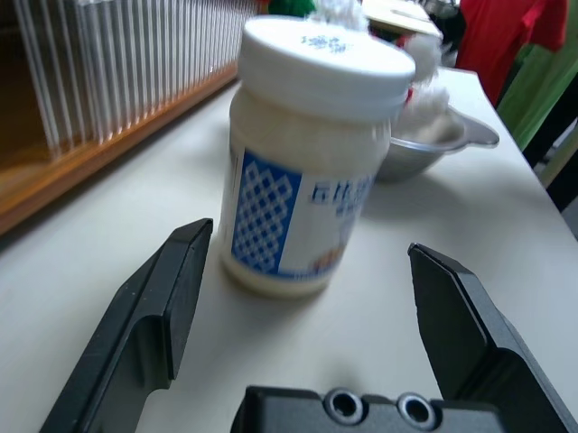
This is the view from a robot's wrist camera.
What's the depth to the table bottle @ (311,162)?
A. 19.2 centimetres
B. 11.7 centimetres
B
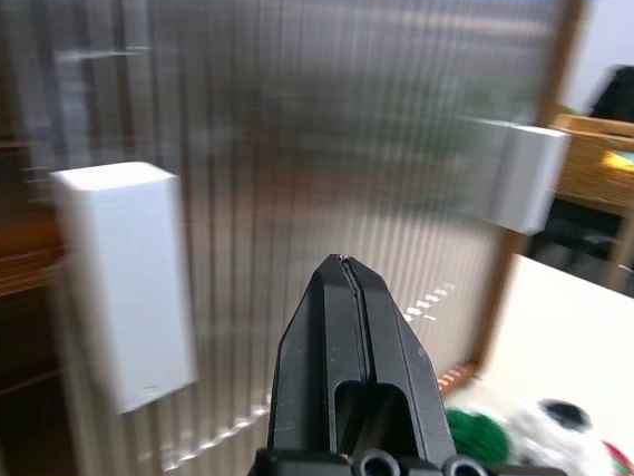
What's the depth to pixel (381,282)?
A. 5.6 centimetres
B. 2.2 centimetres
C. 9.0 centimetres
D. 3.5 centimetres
C
